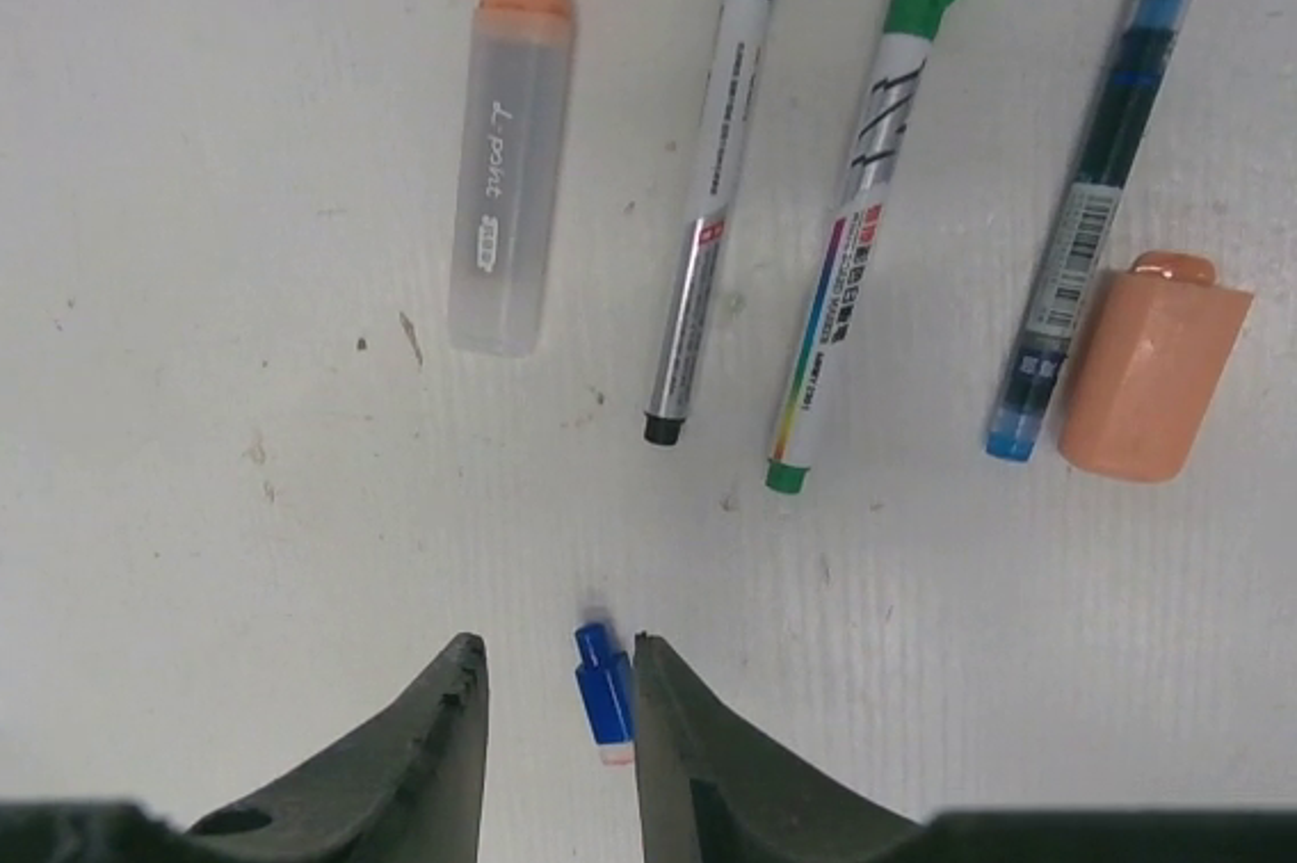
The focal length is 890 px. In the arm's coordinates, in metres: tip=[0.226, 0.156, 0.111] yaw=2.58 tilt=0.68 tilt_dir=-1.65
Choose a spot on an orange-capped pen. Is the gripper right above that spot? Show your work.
Orange-capped pen: pixel (510, 188)
Spot straight below the gripper: (690, 517)
Error right in the image ≈ -0.044 m
Error up in the image ≈ 0.081 m
Image right, in the arm's axes = (cos(yaw), sin(yaw)) = (cos(2.58), sin(2.58)) = (-0.846, 0.533)
Image up, in the arm's axes = (-sin(yaw), cos(yaw)) = (-0.533, -0.846)
Move = error right × image right + error up × image up = -0.044 × (-0.846, 0.533) + 0.081 × (-0.533, -0.846) = (-0.006, -0.092) m
New position = tip + move = (0.226, 0.156) + (-0.006, -0.092) = (0.220, 0.064) m
Distance to move = √((-0.006)² + (-0.092)²) = 0.092 m
Lined up (within 0.02 m)? 0.092 ≥ 0.02, so no
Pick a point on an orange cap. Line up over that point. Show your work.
Orange cap: pixel (1154, 364)
Spot straight below the gripper: (690, 517)
Error right in the image ≈ 0.095 m
Error up in the image ≈ 0.044 m
Image right, in the arm's axes = (cos(yaw), sin(yaw)) = (cos(2.58), sin(2.58)) = (-0.846, 0.533)
Image up, in the arm's axes = (-sin(yaw), cos(yaw)) = (-0.533, -0.846)
Move = error right × image right + error up × image up = 0.095 × (-0.846, 0.533) + 0.044 × (-0.533, -0.846) = (-0.104, 0.013) m
New position = tip + move = (0.226, 0.156) + (-0.104, 0.013) = (0.122, 0.169) m
Distance to move = √((-0.104)² + 0.013²) = 0.105 m
Lined up to begin with (within 0.02 m)? 0.105 ≥ 0.02, so no
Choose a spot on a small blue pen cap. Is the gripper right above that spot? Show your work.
Small blue pen cap: pixel (603, 688)
Spot straight below the gripper: (690, 517)
Error right in the image ≈ -0.020 m
Error up in the image ≈ -0.048 m
Image right, in the arm's axes = (cos(yaw), sin(yaw)) = (cos(2.58), sin(2.58)) = (-0.846, 0.533)
Image up, in the arm's axes = (-sin(yaw), cos(yaw)) = (-0.533, -0.846)
Move = error right × image right + error up × image up = -0.020 × (-0.846, 0.533) + (-0.048) × (-0.533, -0.846) = (0.043, 0.030) m
New position = tip + move = (0.226, 0.156) + (0.043, 0.030) = (0.269, 0.186) m
Distance to move = √(0.043² + 0.030²) = 0.052 m
Lined up (within 0.02 m)? 0.052 ≥ 0.02, so no
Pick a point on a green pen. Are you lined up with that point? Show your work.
Green pen: pixel (859, 234)
Spot straight below the gripper: (690, 517)
Error right in the image ≈ 0.037 m
Error up in the image ≈ 0.069 m
Image right, in the arm's axes = (cos(yaw), sin(yaw)) = (cos(2.58), sin(2.58)) = (-0.846, 0.533)
Image up, in the arm's axes = (-sin(yaw), cos(yaw)) = (-0.533, -0.846)
Move = error right × image right + error up × image up = 0.037 × (-0.846, 0.533) + 0.069 × (-0.533, -0.846) = (-0.068, -0.039) m
New position = tip + move = (0.226, 0.156) + (-0.068, -0.039) = (0.158, 0.117) m
Distance to move = √((-0.068)² + (-0.039)²) = 0.078 m
Lined up (within 0.02 m)? 0.078 ≥ 0.02, so no
